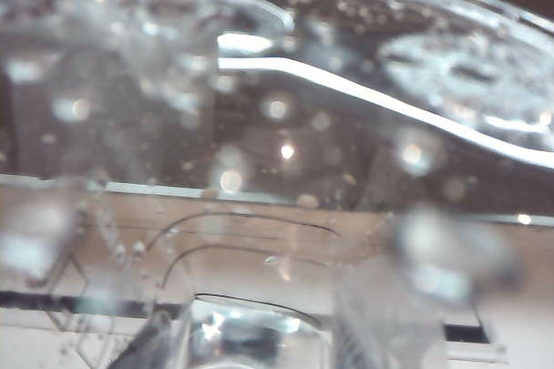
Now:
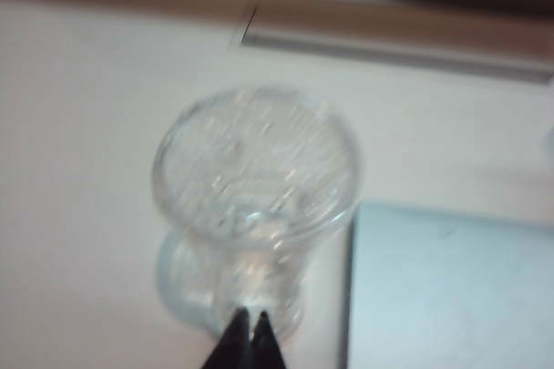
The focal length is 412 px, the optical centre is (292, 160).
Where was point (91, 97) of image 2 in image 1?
out of view
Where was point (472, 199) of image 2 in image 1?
out of view
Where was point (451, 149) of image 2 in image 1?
out of view
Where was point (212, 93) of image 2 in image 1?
out of view
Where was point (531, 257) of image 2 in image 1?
out of view
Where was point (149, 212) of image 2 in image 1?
out of view
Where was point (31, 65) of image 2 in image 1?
out of view
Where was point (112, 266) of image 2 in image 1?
out of view
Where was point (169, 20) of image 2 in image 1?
out of view
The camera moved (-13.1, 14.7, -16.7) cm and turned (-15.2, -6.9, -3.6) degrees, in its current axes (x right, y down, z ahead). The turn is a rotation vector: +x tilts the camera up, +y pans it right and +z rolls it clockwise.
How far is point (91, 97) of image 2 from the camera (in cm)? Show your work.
Same point in image 1: out of view, so can't triangulate
Depth ≈ 43.1 cm
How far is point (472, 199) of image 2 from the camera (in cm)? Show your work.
Same point in image 1: out of view, so can't triangulate
Depth ≈ 36.6 cm
